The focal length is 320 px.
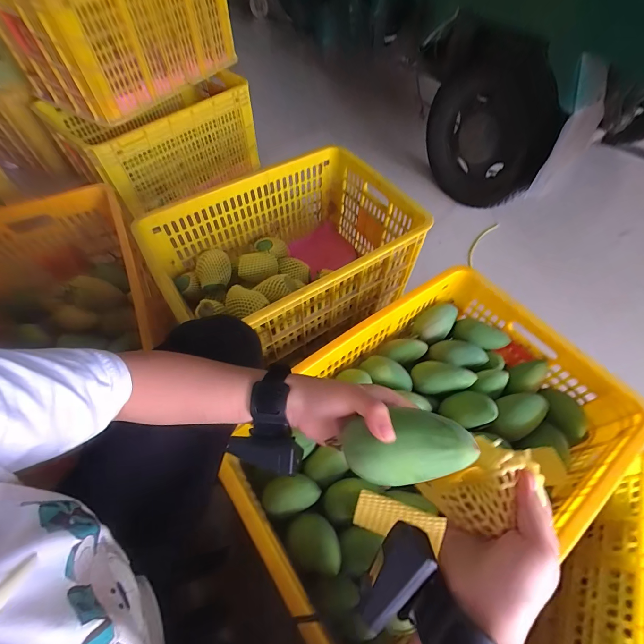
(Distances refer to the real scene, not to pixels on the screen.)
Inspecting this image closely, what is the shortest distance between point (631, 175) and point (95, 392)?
2.071m

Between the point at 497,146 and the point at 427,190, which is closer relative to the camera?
the point at 497,146

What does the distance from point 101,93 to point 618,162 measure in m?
1.979

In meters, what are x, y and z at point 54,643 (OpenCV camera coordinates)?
(-0.145, 0.175, 0.175)

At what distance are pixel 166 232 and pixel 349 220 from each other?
51.8 centimetres

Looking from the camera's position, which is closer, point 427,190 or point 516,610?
point 516,610

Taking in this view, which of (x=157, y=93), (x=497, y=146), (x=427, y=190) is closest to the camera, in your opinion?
(x=157, y=93)

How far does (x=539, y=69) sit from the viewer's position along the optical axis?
0.826 m

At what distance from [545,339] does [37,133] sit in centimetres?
155.8

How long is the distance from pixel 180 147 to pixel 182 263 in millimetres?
425

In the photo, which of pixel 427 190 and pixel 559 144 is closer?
pixel 559 144

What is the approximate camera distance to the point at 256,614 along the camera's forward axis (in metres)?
0.440

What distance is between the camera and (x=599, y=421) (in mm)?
570

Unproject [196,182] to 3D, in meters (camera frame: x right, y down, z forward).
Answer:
(-0.433, -0.480, 1.115)

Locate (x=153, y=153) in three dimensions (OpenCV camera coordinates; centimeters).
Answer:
(-50.2, -50.1, 96.1)

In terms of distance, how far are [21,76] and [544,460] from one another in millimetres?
1594

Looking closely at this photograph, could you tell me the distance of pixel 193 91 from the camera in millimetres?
1162

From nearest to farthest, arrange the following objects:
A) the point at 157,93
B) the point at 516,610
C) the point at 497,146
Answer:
the point at 516,610
the point at 157,93
the point at 497,146

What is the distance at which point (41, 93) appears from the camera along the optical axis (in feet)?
3.129

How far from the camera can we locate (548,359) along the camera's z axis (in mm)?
610

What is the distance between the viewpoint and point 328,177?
941mm

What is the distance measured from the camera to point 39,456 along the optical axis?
9.88 inches

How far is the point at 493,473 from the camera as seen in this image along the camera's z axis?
255mm
